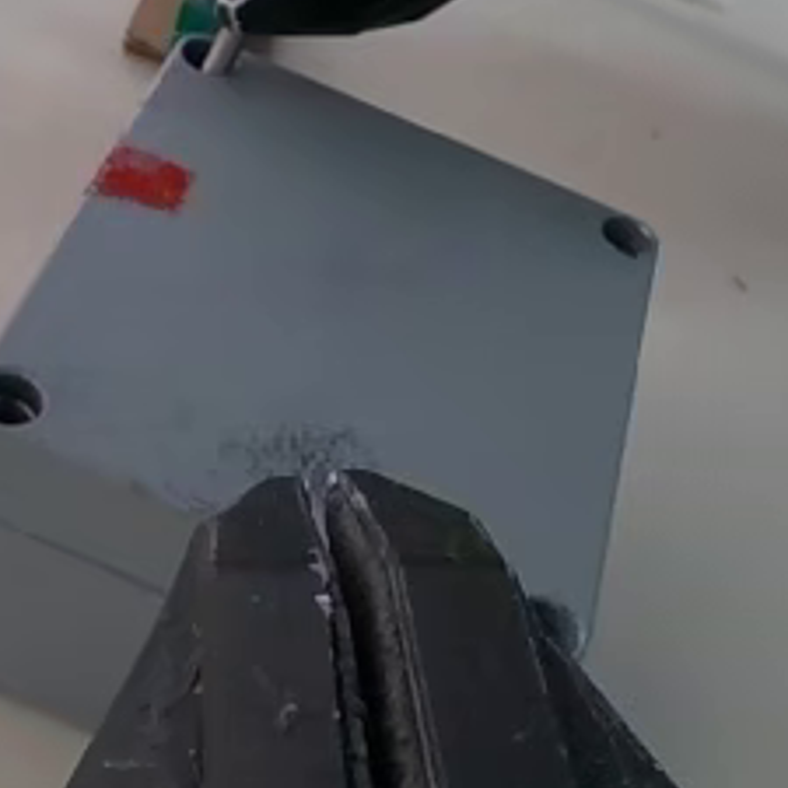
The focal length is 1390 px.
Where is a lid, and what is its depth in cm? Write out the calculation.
Location: (348, 330)
Edges: (33, 292), (629, 399)
Span in the image = sqrt((629 - 33)^2 + (399 - 292)^2) = 606 px
True span ≈ 7.5 cm
Depth = focal length * true span / span in the image = 1390 * 7.5 / 606 = 17.2 cm
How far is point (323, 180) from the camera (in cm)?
18.6
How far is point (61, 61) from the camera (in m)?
0.273
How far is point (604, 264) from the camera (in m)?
0.186
